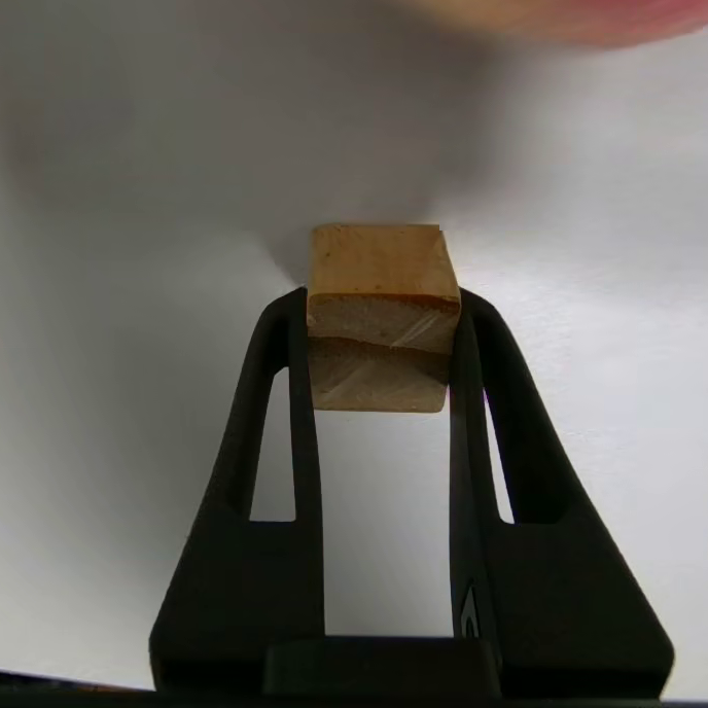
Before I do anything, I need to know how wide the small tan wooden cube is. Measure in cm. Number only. 2.7
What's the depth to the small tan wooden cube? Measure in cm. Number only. 11.8
